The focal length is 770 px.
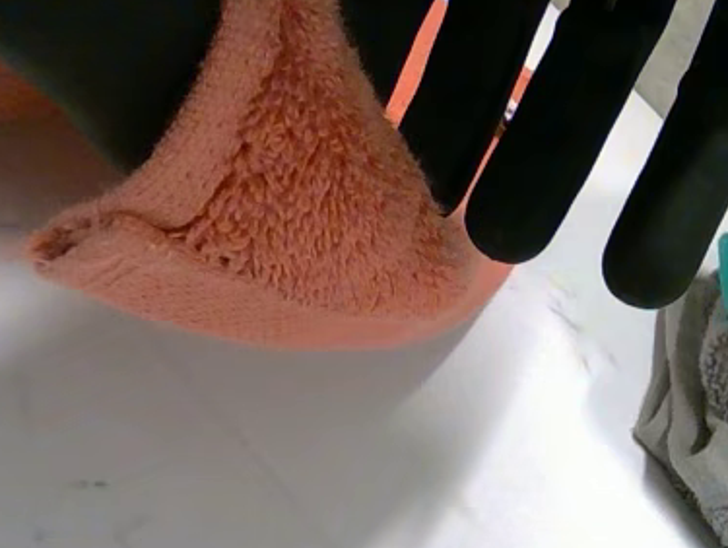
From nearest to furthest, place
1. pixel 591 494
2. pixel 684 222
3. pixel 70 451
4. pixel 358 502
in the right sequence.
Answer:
pixel 684 222, pixel 70 451, pixel 358 502, pixel 591 494

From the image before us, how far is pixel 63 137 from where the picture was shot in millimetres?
198

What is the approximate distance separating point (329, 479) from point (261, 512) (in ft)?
0.069

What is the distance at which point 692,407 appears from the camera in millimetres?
262

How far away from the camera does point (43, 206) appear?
0.594 ft

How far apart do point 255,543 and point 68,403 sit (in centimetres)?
4.7

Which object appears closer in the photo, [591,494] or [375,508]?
[375,508]

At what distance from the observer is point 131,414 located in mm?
160

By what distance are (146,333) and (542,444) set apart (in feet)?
0.414

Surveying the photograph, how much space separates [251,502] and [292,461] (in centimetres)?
1.6

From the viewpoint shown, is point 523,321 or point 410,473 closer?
point 410,473

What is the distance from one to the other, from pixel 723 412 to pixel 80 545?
0.666 feet

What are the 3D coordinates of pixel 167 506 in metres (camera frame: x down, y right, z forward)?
(0.046, -0.038, 0.152)

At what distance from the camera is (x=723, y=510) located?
0.232m

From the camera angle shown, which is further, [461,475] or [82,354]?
[461,475]

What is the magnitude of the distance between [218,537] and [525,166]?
94 millimetres

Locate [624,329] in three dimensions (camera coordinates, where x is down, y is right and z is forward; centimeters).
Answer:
(2.3, 11.0, 31.7)

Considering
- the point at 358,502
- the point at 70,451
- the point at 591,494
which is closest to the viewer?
the point at 70,451

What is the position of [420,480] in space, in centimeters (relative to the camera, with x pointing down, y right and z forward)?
(5.3, 1.5, 19.5)

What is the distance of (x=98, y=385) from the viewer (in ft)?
0.524

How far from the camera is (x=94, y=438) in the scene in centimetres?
15.2

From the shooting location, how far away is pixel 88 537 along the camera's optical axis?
0.140 m

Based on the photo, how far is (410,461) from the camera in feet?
0.649
